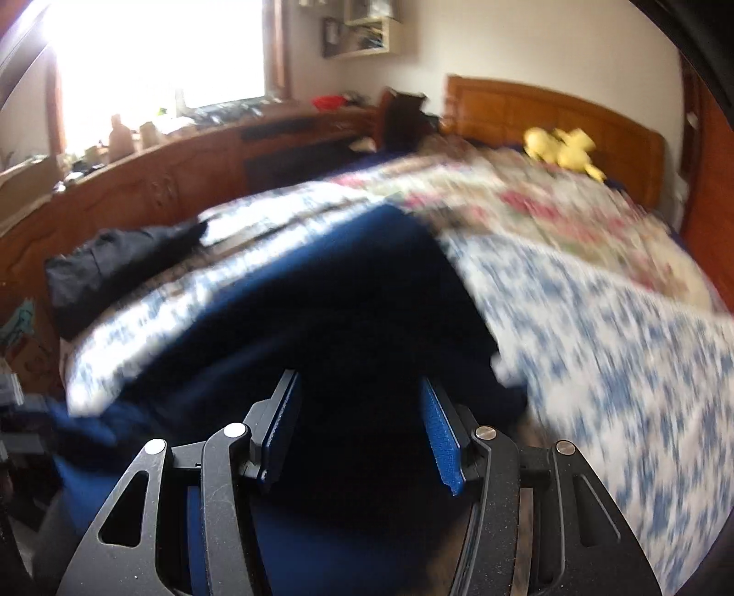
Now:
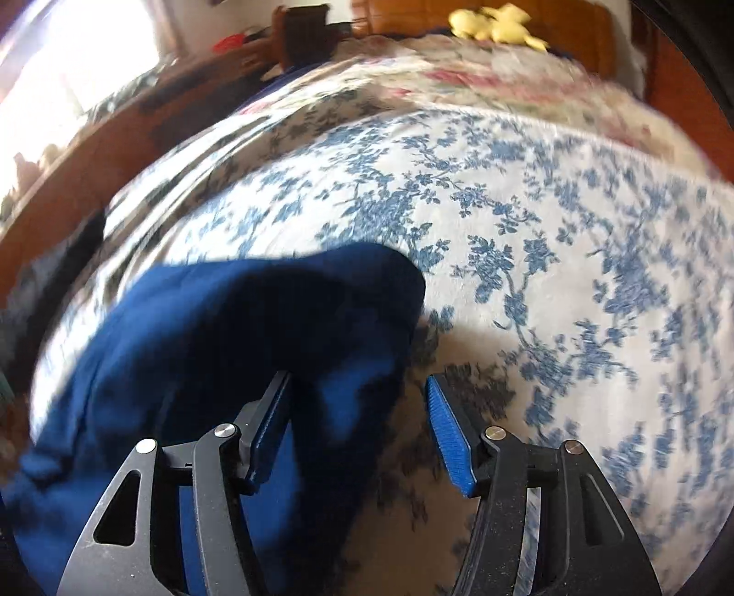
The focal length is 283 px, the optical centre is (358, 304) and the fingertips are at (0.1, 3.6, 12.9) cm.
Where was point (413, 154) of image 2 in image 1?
[486, 277]
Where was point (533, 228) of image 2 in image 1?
[559, 352]
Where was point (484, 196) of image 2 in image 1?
[530, 323]
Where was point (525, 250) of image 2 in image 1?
[551, 366]
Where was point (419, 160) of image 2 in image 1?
[490, 284]
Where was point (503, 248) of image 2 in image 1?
[537, 362]
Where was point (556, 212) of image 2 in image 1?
[577, 343]
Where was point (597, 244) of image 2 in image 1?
[600, 369]
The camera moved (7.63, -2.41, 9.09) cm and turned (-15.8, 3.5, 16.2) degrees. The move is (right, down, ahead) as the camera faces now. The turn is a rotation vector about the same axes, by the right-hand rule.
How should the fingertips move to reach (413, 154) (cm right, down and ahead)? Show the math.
In image 1: (486, 277)
Lens distortion: too large to triangulate
Depth by eye ≈ 28.6 cm
Right of the camera ≈ 6.2 cm
Down from the camera ≈ -17.0 cm
Offset = (right, down, depth) − fingertips = (6.2, -17.0, 28.6) − (0.1, 3.6, 12.9) = (6.1, -20.6, 15.7) cm
Would the fingertips close on that exact spot? no
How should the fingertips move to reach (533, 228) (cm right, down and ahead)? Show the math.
In image 1: (559, 352)
Lens distortion: too large to triangulate
Depth by eye ≈ 19.5 cm
Right of the camera ≈ 14.4 cm
Down from the camera ≈ -6.3 cm
Offset = (right, down, depth) − fingertips = (14.4, -6.3, 19.5) − (0.1, 3.6, 12.9) = (14.3, -9.9, 6.6) cm
Would the fingertips close on that exact spot? no
